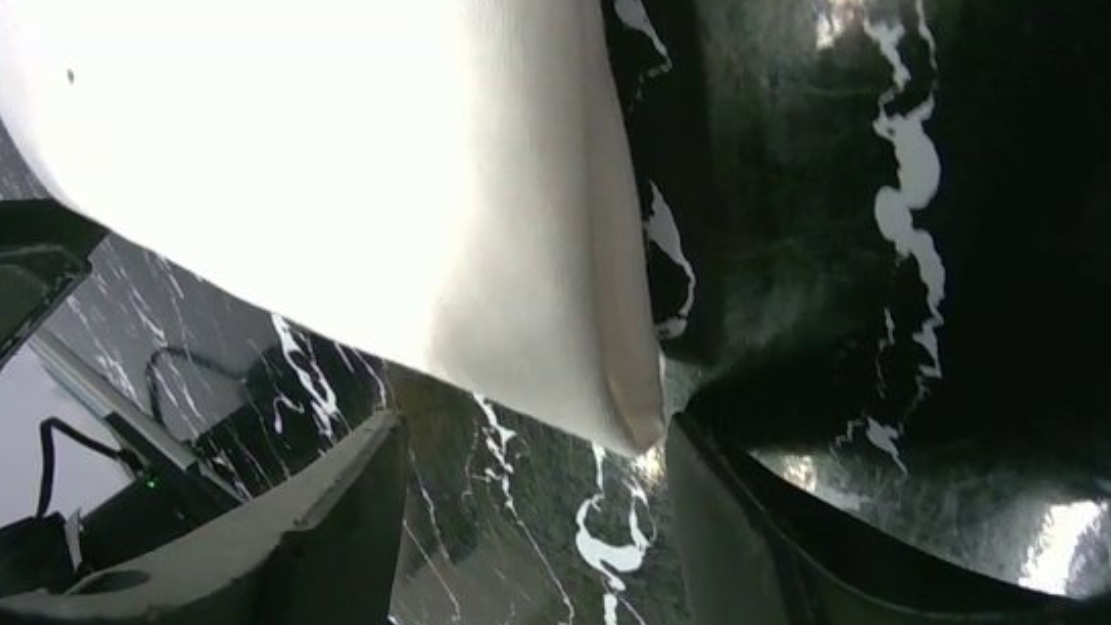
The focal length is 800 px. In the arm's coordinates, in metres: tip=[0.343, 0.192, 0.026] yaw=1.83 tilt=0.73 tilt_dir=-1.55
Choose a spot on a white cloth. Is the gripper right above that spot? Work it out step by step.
White cloth: at (299, 56)
Going straight down, the gripper lands at: (597, 375)
Error right in the picture ~ -0.052 m
Error up in the picture ~ 0.059 m
Picture right, in the arm's axes = (cos(yaw), sin(yaw)) = (cos(1.83), sin(1.83)) = (-0.256, 0.967)
Picture up, in the arm's axes = (-sin(yaw), cos(yaw)) = (-0.967, -0.256)
Move = error right * picture right + error up * picture up = -0.052 * (-0.256, 0.967) + 0.059 * (-0.967, -0.256) = (-0.044, -0.065) m
New position = tip + move = (0.343, 0.192) + (-0.044, -0.065) = (0.299, 0.127) m
Length of the move = sqrt((-0.044)**2 + (-0.065)**2) = 0.078 m
Lined up (within 0.02 m)? 0.078 >= 0.02, so no
